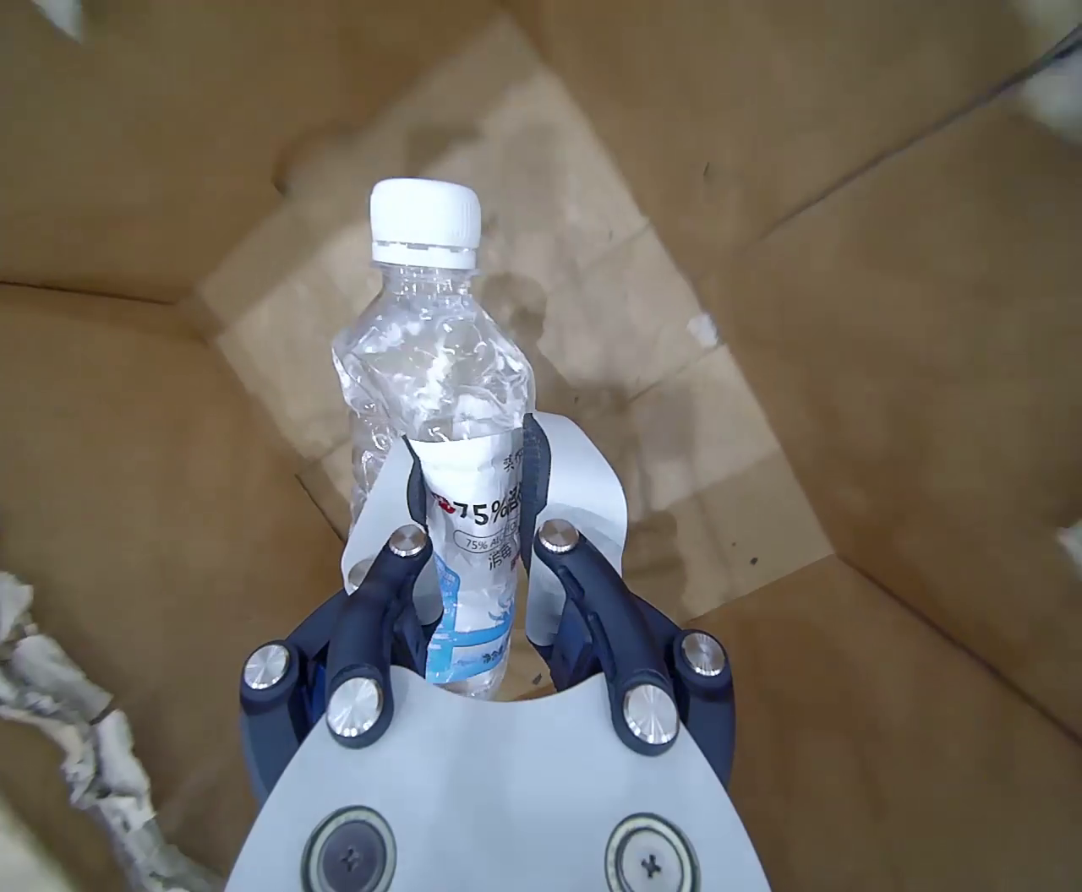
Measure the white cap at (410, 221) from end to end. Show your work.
Physical size ≈ 2.7 cm
Edge pixels: (370, 219), (480, 226)
Size in pixels = √((480 - 370)² + (226 - 219)²) = 110 px
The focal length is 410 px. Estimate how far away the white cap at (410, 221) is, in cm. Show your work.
Depth = focal length × physical size / size in pixels = 410 × 2.7 / 110 = 10.1 cm
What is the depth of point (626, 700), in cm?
6.2
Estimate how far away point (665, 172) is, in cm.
13.2
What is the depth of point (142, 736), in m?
0.115
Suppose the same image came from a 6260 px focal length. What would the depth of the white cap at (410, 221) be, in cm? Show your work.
Depth = focal length × physical size / size in pixels = 6260 × 2.7 / 110 = 153.7 cm
